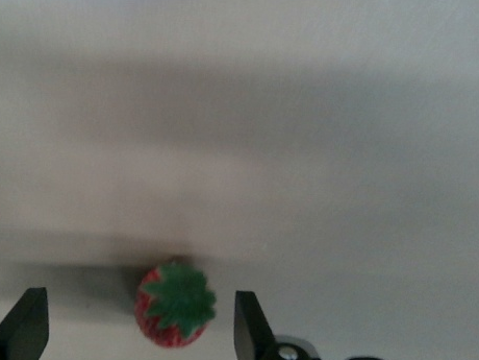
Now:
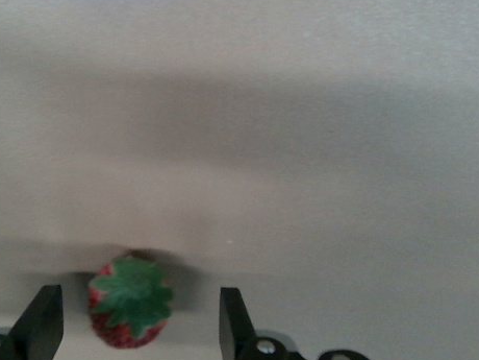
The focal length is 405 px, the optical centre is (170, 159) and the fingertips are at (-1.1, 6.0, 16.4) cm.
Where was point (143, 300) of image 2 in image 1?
[192, 304]
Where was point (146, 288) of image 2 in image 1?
[194, 293]
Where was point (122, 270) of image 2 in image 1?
[171, 277]
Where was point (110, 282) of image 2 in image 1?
[161, 287]
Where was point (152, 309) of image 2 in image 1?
[201, 312]
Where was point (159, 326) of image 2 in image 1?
[204, 326]
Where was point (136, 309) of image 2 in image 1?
[187, 312]
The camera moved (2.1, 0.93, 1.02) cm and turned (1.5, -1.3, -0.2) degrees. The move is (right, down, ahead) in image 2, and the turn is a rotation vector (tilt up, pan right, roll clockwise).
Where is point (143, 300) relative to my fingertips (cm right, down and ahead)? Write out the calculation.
Same point in image 1: (192, 304)
Lens distortion: small
Corrected for the turn = (192, 304) rotated by (-1.5, 1.3, 0.2) degrees = (201, 316)
Disparity in x = 201 - 143 = 58 px
Pixels from centre = 201 - 170 = 31 px
Depth = (focal length · move right - pixels from centre · move ahead) / disparity = (405 · 2.1 - 31 · 1.02) / 58 = (850.5 - 31.62) / 58 = 818.88 / 58 = 14.1 cm
Right of the camera = (x - centre x) · depth / focal length = (143 - 170) · 14.1 / 405 = -0.9 cm
Down from the camera = (y - centre y) · depth / focal length = (300 - 159) · 14.1 / 405 = 4.9 cm
Offset = (right, down, depth) - fingertips = (-0.9, 4.9, 14.1) - (-1.1, 6.0, 16.4) = (0.2, -1.1, -2.3) cm
Would closing now pinch that exact spot? maybe
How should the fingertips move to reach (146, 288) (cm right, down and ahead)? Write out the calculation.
Same point in image 1: (194, 293)
Lens distortion: small
Corrected for the turn = (194, 293) rotated by (-1.5, 1.3, 0.2) degrees = (203, 305)
Disparity in x = 203 - 146 = 57 px
Pixels from centre = 203 - 170 = 33 px
Depth = (focal length · move right - pixels from centre · move ahead) / disparity = (405 · 2.1 - 33 · 1.02) / 57 = (850.5 - 33.66) / 57 = 816.84 / 57 = 14.3 cm
Right of the camera = (x - centre x) · depth / focal length = (146 - 170) · 14.3 / 405 = -0.8 cm
Down from the camera = (y - centre y) · depth / focal length = (288 - 159) · 14.3 / 405 = 4.6 cm
Offset = (right, down, depth) - fingertips = (-0.8, 4.6, 14.3) - (-1.1, 6.0, 16.4) = (0.3, -1.4, -2.1) cm
Would closing now pinch that exact spot? maybe
